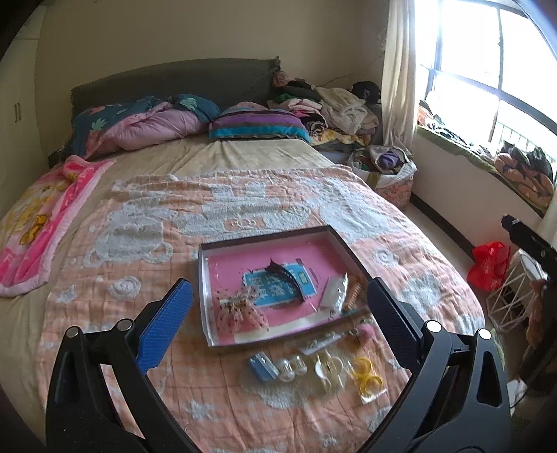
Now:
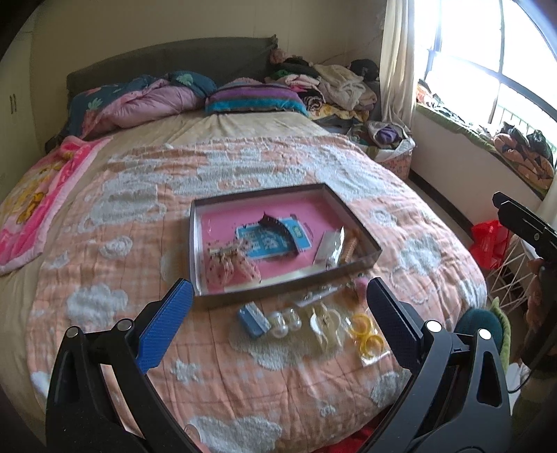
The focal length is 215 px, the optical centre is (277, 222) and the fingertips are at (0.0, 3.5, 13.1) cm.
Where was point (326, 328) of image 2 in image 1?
[330, 373]
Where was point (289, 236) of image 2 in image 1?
[295, 283]
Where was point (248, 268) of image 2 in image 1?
[256, 318]
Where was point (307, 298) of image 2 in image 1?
[312, 346]
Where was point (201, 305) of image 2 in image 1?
[212, 351]
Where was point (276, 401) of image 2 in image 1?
[283, 435]
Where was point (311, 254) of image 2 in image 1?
[316, 301]
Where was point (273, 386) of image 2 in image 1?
[280, 423]
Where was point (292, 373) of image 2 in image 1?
[298, 411]
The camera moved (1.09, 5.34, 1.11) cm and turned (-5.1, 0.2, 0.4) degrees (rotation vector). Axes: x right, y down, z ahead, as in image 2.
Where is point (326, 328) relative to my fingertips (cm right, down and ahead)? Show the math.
In image 1: (330, 373)
Lens distortion: too large to triangulate
Depth ≈ 25.0 cm
Right of the camera ≈ 6.4 cm
Down from the camera ≈ 13.8 cm
From the fingertips = (right, down, depth) − fingertips = (6.4, 13.8, 25.0) − (0.0, 3.5, 13.1) = (6.4, 10.3, 11.9) cm
Would the fingertips close on that exact spot? no
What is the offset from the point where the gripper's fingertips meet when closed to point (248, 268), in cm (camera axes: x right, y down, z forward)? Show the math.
In image 1: (256, 318)
Lens distortion: too large to triangulate
Depth ≈ 31.3 cm
Right of the camera ≈ -4.4 cm
Down from the camera ≈ 7.0 cm
From the fingertips = (right, down, depth) − fingertips = (-4.4, 7.0, 31.3) − (0.0, 3.5, 13.1) = (-4.4, 3.5, 18.2) cm
Would the fingertips close on that exact spot? no
